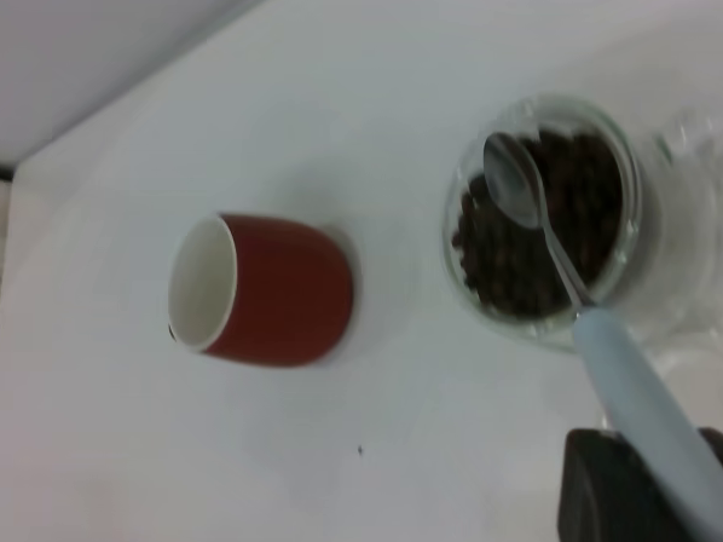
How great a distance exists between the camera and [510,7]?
397 mm

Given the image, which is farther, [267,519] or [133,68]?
[133,68]

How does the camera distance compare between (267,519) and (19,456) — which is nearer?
(267,519)

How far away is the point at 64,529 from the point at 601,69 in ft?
2.124

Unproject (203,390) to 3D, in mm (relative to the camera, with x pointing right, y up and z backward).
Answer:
(-123, -93, -571)

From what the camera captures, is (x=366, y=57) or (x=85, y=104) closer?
(x=366, y=57)

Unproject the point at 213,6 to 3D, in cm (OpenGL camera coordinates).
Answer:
(-12.4, 22.1, -62.1)

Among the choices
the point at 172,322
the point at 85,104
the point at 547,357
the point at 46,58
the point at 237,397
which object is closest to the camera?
the point at 547,357

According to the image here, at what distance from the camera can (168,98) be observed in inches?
26.72

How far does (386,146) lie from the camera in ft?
1.494

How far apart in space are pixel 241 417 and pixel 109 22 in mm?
373

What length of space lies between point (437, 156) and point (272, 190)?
158mm

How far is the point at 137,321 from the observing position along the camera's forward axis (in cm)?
66.7

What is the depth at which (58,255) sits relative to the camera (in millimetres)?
828

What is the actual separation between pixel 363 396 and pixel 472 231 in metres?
0.175

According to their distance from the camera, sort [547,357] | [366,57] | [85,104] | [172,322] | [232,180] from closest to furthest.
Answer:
[547,357]
[172,322]
[366,57]
[232,180]
[85,104]

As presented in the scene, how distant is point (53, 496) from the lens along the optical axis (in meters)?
0.750

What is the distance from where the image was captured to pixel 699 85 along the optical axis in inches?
12.45

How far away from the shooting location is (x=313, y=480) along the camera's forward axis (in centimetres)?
46.4

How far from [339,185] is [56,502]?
1.600 feet

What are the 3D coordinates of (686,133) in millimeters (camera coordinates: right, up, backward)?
(137, 58, -316)

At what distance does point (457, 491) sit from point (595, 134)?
0.665ft

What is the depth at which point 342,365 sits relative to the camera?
1.502 ft
